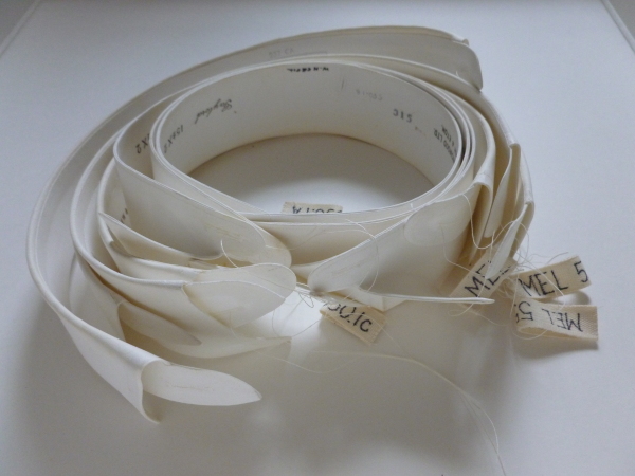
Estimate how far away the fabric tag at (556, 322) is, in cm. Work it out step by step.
Edge pixels: (515, 315), (597, 323)
True size ≈ 3.8 cm
Size in pixels = √((597 - 515)² + (323 - 315)²) = 82 px
Focal length ≈ 510 px
Distance from the camera = focal length × true size / size in pixels = 510 × 3.8 / 82 = 23.6 cm
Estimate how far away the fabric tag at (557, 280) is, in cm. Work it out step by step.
Edge pixels: (519, 289), (586, 270)
True size ≈ 3.3 cm
Size in pixels = √((586 - 519)² + (289 - 270)²) = 70 px
Distance from the camera = focal length × true size / size in pixels = 510 × 3.3 / 70 = 24.0 cm
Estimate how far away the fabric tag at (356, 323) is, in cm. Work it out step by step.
Edge pixels: (323, 305), (376, 339)
True size ≈ 2.9 cm
Size in pixels = √((376 - 323)² + (339 - 305)²) = 63 px
Distance from the camera = focal length × true size / size in pixels = 510 × 2.9 / 63 = 23.5 cm
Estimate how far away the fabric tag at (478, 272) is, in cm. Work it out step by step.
Edge pixels: (451, 296), (515, 261)
True size ≈ 3.5 cm
Size in pixels = √((515 - 451)² + (296 - 261)²) = 73 px
Distance from the camera = focal length × true size / size in pixels = 510 × 3.5 / 73 = 24.5 cm
